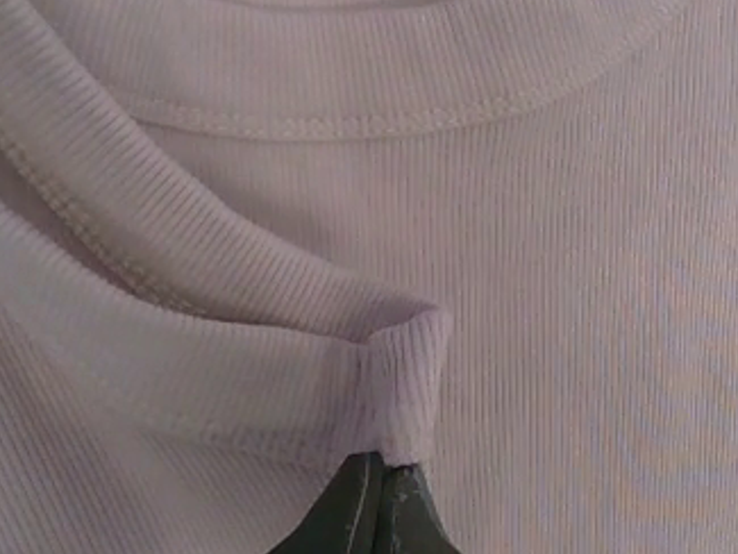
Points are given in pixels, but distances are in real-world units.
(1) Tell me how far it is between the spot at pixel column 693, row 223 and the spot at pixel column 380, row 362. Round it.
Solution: 8 centimeters
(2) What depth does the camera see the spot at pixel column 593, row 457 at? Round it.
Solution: 21 centimeters
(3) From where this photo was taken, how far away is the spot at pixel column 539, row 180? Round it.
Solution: 19 centimeters
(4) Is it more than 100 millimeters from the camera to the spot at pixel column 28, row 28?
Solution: yes
